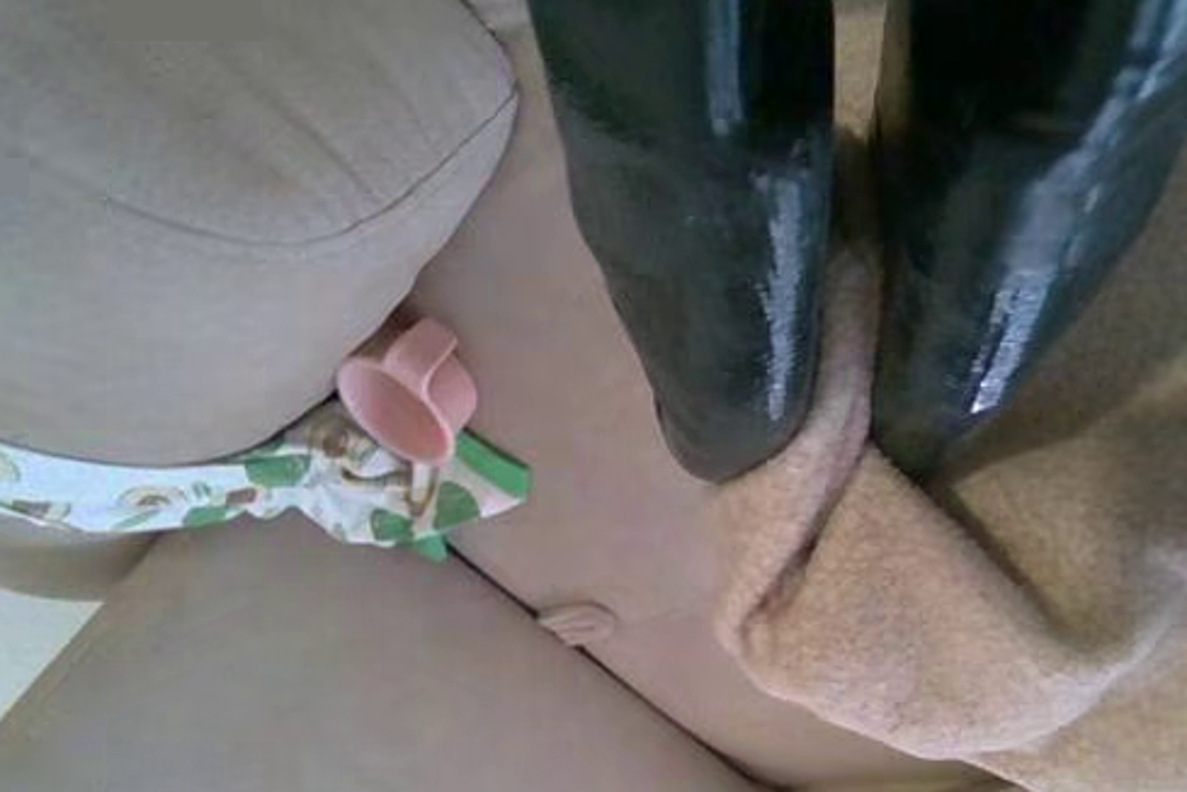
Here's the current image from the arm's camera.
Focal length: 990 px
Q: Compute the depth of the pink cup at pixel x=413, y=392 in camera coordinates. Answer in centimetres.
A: 50.2 centimetres
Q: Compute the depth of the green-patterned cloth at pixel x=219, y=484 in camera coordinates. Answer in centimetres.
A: 56.0 centimetres
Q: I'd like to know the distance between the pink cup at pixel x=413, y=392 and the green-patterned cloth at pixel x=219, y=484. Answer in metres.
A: 0.149 metres
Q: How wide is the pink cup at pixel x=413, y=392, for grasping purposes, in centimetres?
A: 6.9 centimetres
